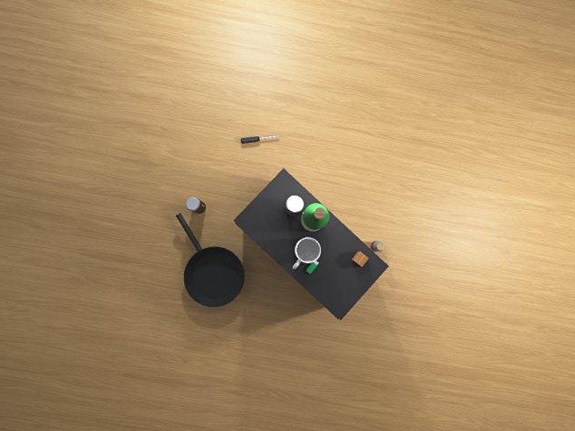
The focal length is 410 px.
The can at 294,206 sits 1.24 m from the camera.
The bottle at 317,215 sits 1.07 m from the camera.
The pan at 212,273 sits 1.68 m from the camera.
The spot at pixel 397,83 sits 1.76 m from the camera.
